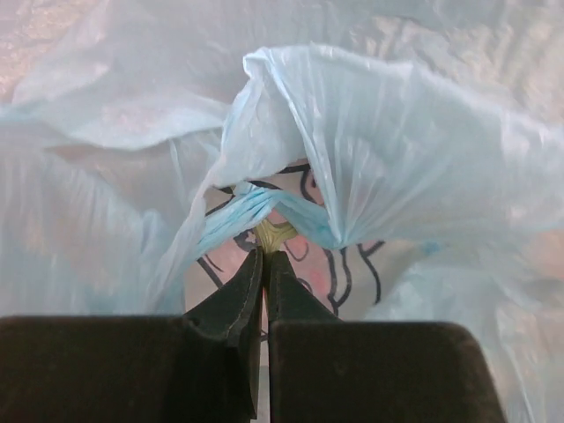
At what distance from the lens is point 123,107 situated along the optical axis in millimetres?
202

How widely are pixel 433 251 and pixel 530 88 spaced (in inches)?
6.19

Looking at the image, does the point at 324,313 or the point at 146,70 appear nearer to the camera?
the point at 324,313

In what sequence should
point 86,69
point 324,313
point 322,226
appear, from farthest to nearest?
point 86,69
point 322,226
point 324,313

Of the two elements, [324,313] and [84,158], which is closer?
[324,313]

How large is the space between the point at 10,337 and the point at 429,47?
0.282 m

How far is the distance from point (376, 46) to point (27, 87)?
0.213m

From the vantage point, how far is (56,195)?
0.194 m

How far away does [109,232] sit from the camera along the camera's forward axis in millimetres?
198

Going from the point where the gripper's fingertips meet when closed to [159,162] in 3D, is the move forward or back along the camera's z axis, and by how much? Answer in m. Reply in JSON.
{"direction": "forward", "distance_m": 0.055}

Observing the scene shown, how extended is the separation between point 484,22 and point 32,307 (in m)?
0.354

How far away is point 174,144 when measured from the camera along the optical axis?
0.672 feet

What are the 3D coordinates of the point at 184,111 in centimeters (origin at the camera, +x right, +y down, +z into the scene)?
(-5.9, -6.2, 20.4)

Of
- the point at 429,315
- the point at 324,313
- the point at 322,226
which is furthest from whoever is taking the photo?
the point at 429,315

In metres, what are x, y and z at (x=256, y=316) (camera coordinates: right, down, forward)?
(-0.007, 0.023, 0.080)

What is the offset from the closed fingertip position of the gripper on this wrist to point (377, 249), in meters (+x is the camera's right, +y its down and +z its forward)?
(0.069, 0.004, 0.084)

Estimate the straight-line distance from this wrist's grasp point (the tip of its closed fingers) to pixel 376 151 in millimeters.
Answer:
84

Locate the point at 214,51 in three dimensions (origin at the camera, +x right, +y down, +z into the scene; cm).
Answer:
(-4.3, -10.1, 21.1)

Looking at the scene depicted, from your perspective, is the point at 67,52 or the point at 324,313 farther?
the point at 67,52

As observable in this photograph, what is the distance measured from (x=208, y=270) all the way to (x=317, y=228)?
0.289 feet

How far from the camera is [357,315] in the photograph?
0.232 m

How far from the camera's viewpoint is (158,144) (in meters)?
0.202

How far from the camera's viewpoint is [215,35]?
0.210 m

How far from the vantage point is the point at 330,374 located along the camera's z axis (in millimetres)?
30

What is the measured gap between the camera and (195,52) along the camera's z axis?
0.209 m

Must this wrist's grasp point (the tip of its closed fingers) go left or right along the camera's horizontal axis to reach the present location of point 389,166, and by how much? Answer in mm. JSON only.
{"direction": "right", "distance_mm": 62}

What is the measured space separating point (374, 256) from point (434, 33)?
167 mm
